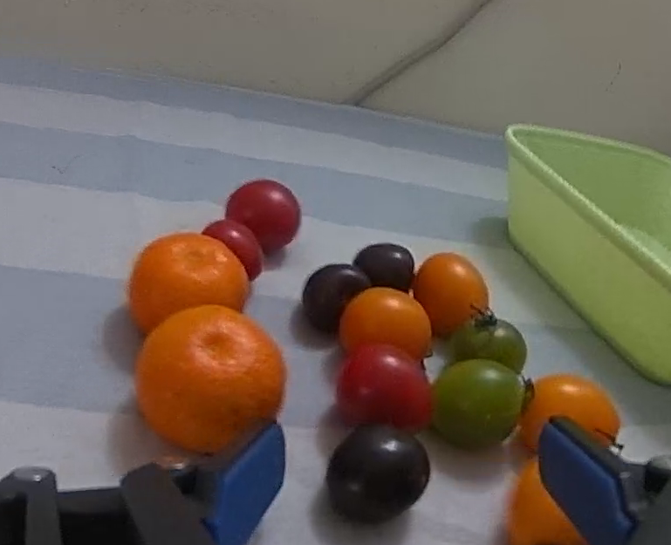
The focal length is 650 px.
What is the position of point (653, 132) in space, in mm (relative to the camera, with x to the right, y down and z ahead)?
(300, -135, 558)

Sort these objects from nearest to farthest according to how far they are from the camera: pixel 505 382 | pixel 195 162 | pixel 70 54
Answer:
pixel 505 382 → pixel 195 162 → pixel 70 54

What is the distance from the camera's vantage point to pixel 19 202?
0.819ft

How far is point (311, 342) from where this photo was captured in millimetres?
231

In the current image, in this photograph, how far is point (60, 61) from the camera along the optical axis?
1.312 ft

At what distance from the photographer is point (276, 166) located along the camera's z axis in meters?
0.340

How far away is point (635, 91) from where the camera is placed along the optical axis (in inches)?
20.61

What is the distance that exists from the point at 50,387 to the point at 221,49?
1.037 feet

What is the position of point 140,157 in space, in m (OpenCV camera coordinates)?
(-0.097, -0.056, 0.309)

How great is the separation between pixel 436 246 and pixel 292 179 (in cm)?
8.1

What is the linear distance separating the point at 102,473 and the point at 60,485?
1.3 centimetres

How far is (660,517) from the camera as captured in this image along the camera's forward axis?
75 mm

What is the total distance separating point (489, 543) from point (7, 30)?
42.1 cm

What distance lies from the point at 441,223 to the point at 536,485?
0.190 metres

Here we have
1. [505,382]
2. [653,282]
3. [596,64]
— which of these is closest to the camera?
[505,382]

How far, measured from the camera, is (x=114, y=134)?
323 mm

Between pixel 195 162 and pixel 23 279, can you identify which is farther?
pixel 195 162

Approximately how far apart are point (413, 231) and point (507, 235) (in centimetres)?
6.0

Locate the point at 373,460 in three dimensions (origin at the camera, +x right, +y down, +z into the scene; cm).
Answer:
(0.9, 5.0, 16.7)

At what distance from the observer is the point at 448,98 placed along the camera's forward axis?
1.631ft

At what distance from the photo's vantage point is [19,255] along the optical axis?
0.223m

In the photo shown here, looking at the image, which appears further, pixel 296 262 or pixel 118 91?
pixel 118 91

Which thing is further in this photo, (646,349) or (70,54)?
(70,54)
